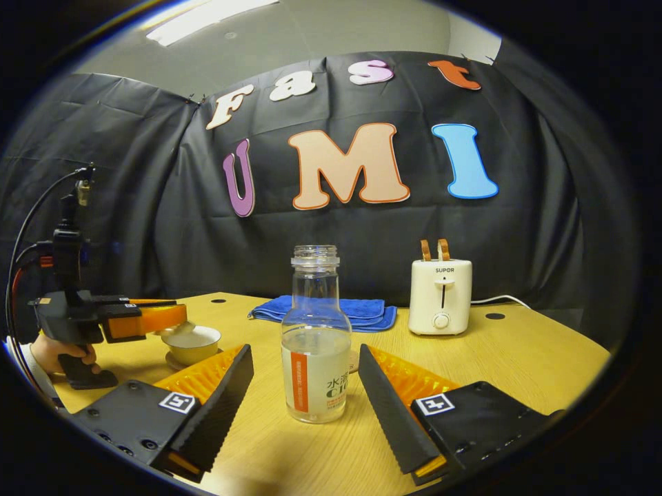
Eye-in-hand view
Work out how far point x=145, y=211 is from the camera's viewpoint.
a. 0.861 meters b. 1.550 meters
a
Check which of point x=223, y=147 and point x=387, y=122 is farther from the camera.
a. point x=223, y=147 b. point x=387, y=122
a
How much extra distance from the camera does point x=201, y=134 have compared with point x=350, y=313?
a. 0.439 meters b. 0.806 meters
a
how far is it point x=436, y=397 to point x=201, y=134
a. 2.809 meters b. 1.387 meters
b
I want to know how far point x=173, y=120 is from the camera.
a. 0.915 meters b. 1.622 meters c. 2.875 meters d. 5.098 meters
a
